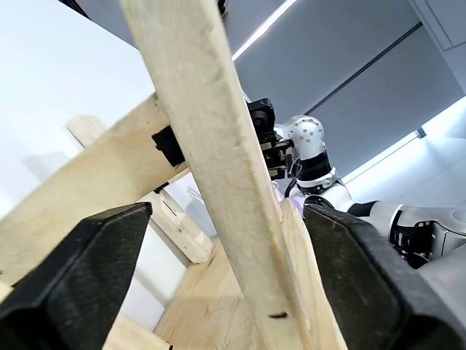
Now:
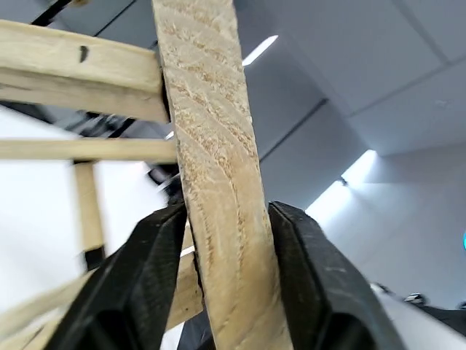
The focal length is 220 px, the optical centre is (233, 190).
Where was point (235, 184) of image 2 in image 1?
moved
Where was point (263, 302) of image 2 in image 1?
moved
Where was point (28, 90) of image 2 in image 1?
moved
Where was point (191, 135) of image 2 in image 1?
moved
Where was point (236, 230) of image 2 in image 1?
moved
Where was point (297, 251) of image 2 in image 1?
on the gripper
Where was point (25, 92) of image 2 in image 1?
moved
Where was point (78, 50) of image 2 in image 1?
moved
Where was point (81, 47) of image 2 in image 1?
moved
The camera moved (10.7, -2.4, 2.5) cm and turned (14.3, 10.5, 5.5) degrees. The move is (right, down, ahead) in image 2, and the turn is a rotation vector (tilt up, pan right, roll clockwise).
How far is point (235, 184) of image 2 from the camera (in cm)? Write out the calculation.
Same point in image 1: it moved, so can't triangulate
Estimated depth ≈ 8.3 cm
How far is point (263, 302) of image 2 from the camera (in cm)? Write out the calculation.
Same point in image 1: it moved, so can't triangulate
Estimated depth ≈ 7.7 cm
